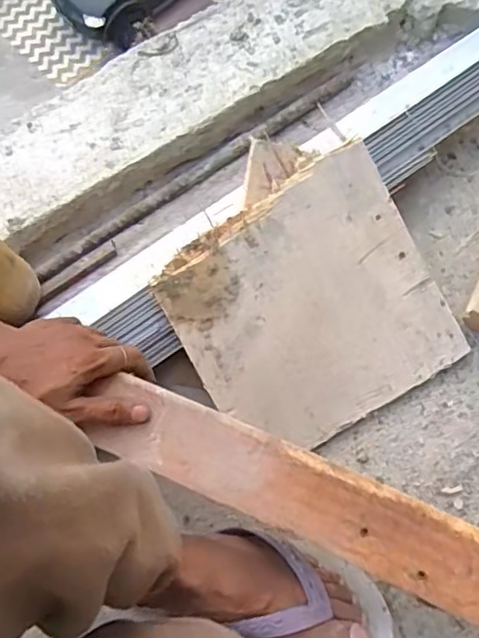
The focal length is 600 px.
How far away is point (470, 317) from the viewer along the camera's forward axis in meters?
0.593

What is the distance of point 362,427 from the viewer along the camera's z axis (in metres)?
0.597

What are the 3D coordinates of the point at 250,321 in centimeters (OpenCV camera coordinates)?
(1.1, 0.3, 57.2)

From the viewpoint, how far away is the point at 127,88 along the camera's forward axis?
69.6 cm

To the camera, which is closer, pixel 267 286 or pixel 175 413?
pixel 175 413

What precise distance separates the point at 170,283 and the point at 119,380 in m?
0.110

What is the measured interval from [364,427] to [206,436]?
18.9cm

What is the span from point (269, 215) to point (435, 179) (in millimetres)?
238

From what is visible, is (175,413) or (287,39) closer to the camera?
(175,413)

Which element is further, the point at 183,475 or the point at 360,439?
the point at 360,439

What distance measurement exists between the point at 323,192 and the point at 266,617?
0.374 metres

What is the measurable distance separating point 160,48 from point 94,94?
10.0cm

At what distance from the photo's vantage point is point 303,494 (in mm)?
463

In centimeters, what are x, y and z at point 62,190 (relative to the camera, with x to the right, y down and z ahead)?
(-19.3, -14.1, 64.5)

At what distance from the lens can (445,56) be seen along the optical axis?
2.092 ft

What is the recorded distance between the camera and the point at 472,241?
658 millimetres

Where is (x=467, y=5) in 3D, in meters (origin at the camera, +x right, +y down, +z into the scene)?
(0.280, -0.386, 0.718)

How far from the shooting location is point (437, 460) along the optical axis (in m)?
0.578

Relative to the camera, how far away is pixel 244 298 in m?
0.571

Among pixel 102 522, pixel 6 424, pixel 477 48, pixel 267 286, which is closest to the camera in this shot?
pixel 6 424

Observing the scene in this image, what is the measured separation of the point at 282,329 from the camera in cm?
57.7

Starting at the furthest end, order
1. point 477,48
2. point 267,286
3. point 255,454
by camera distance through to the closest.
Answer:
point 477,48, point 267,286, point 255,454

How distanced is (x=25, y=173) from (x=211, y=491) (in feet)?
1.350
